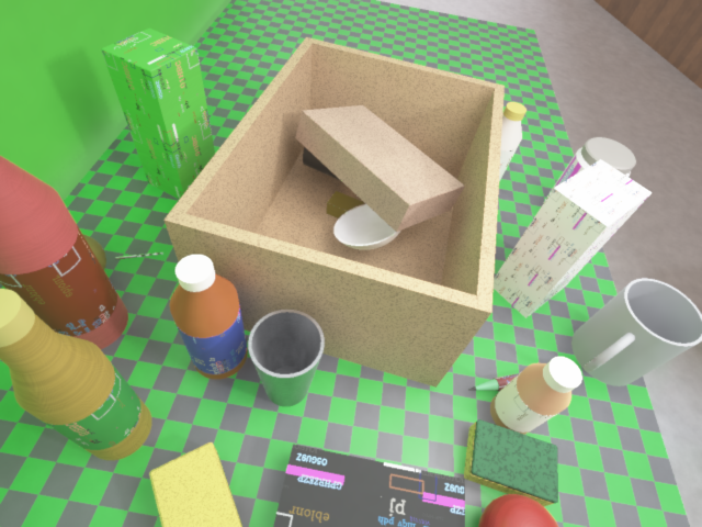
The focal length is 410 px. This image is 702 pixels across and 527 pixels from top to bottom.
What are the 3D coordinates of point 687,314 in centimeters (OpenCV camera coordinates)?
(38.1, 5.8, 47.0)

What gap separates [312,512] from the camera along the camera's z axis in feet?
1.21

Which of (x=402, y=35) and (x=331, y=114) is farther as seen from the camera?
(x=402, y=35)

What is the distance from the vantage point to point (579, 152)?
24.26 inches

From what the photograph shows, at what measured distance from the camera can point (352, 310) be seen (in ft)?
1.33

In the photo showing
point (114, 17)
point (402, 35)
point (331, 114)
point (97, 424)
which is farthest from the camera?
point (402, 35)

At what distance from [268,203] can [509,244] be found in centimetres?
37.5

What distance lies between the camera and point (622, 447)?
0.47 metres

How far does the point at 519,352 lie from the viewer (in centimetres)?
52.7

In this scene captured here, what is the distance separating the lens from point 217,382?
1.507 ft

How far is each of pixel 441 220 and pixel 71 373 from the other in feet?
1.70

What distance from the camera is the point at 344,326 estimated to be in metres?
0.43

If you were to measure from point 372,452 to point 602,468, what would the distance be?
254 millimetres

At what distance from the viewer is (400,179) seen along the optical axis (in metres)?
0.50

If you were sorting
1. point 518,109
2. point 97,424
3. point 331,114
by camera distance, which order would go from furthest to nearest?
1. point 518,109
2. point 331,114
3. point 97,424

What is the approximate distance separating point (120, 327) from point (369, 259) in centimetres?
32.1

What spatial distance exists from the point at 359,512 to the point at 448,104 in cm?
54.7

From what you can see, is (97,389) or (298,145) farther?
(298,145)

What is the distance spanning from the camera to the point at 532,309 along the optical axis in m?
0.54

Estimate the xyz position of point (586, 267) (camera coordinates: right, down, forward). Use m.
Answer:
(0.359, 0.006, 0.631)

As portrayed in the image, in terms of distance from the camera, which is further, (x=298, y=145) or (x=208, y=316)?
(x=298, y=145)

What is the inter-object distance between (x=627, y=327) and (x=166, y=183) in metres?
0.62

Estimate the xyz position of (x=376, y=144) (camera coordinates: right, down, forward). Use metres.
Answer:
(0.034, -0.157, 0.545)
